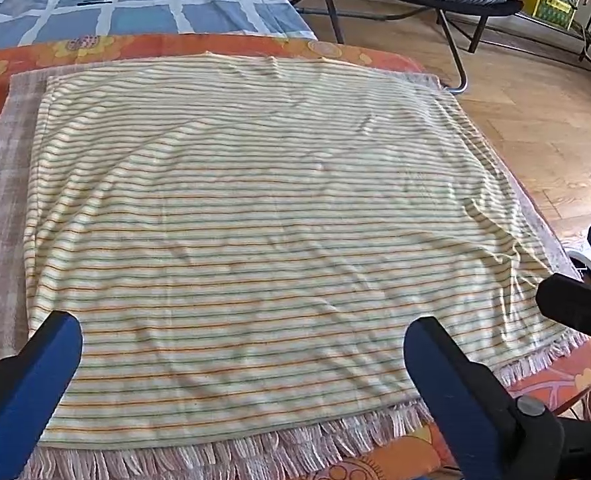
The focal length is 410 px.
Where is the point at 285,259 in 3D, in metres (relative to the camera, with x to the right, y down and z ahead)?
(-0.009, 0.017, 0.346)

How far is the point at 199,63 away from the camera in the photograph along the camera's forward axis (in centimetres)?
50.4

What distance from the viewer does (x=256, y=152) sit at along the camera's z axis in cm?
41.9

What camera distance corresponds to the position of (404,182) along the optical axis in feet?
1.466

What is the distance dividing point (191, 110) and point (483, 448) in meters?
0.443

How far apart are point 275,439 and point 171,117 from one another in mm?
344

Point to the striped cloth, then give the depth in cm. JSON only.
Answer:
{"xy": [250, 217], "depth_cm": 36.5}

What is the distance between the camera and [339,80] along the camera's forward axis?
55.6 centimetres

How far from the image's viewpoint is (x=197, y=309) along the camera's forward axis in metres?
0.300

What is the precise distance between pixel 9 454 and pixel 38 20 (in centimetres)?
87.4

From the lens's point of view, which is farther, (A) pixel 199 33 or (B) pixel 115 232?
(A) pixel 199 33

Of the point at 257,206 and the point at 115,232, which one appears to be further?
the point at 257,206

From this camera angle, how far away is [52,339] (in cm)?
8.7

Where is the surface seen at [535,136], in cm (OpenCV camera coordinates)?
(89.9, -35.2, 128.7)

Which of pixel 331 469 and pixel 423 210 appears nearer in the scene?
pixel 331 469

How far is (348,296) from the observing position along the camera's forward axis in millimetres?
337

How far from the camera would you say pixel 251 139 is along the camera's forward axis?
1.408 feet

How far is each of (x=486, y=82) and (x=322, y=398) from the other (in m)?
1.616
